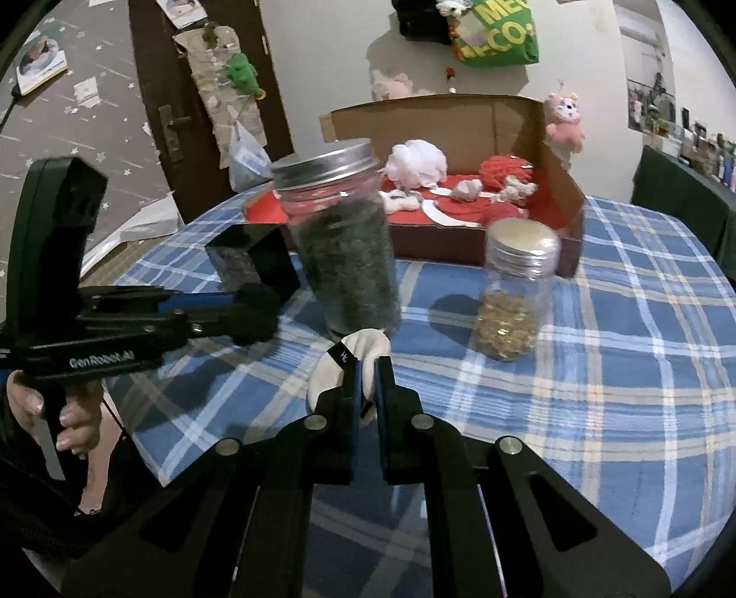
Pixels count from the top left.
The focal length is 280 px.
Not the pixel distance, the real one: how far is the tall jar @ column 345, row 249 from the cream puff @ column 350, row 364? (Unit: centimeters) 6.1 centimeters
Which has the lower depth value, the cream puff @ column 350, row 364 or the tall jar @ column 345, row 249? The cream puff
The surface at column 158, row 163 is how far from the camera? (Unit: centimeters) 76.7 centimeters
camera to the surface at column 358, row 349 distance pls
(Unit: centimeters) 14.0 centimeters
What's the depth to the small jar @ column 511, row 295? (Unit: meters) 0.134 meters
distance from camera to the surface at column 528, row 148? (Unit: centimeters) 34.0 centimeters
